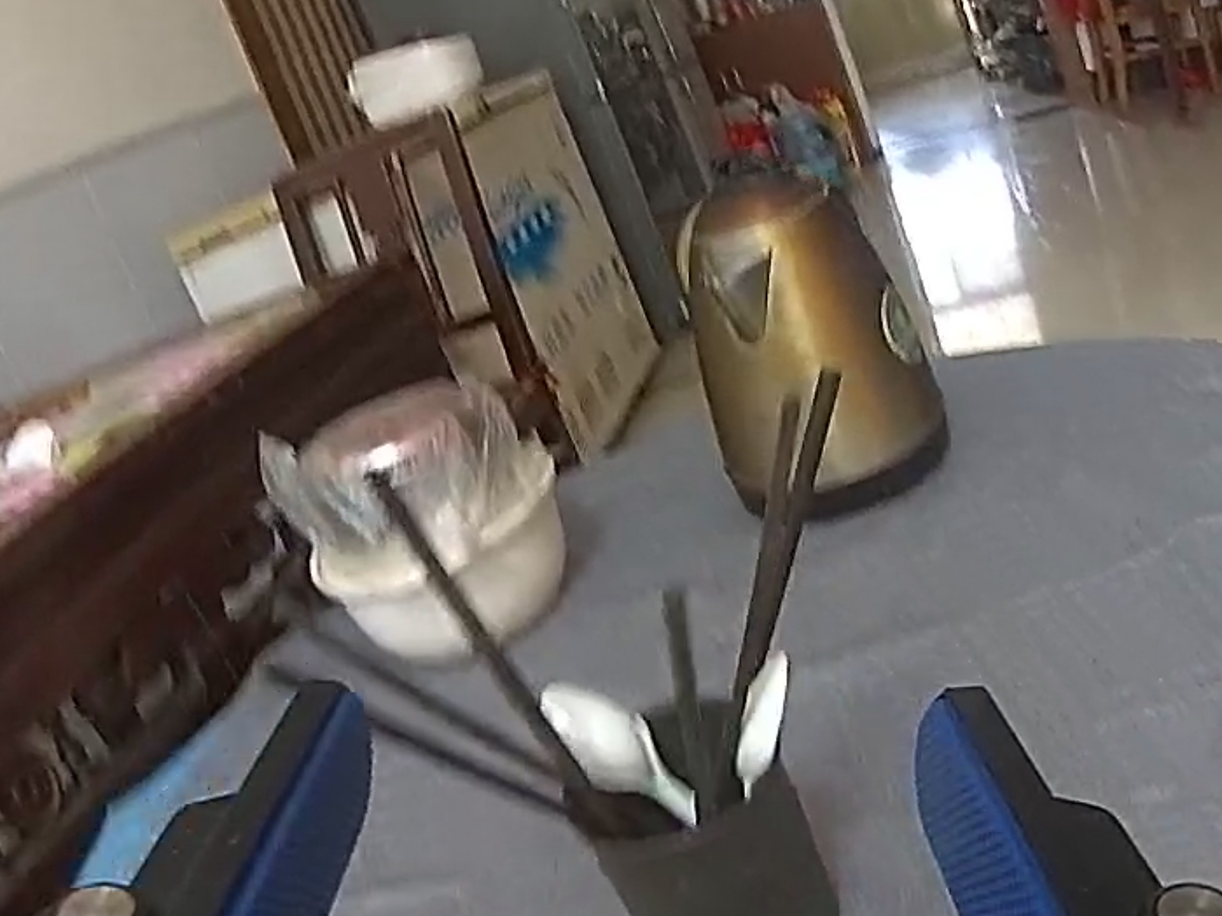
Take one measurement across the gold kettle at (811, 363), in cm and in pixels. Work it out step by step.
Physical size ~ 22.1 cm
Edge pixels: (753, 177), (856, 505)
Size in pixels = sqrt((856 - 753)**2 + (505 - 177)**2) = 344 px
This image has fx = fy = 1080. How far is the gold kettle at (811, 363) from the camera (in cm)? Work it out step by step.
Depth = focal length * physical size / size in pixels = 1080 * 22.1 / 344 = 69.4 cm
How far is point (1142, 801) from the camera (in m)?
0.38
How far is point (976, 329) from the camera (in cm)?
250.3
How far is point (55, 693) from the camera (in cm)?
64.2
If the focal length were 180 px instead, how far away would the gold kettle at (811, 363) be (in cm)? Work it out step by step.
Depth = focal length * physical size / size in pixels = 180 * 22.1 / 344 = 11.6 cm
